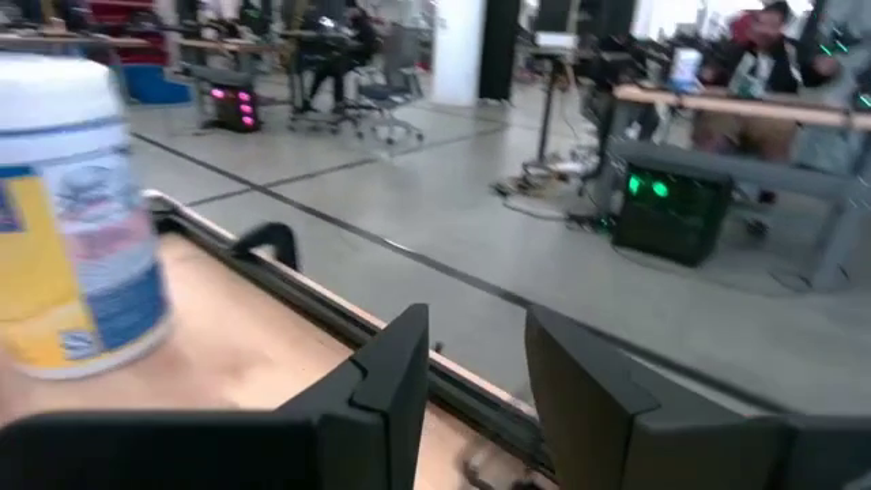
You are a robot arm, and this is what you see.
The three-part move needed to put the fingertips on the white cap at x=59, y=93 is 234 millimetres to the left, 49 millimetres up and 179 millimetres forward.
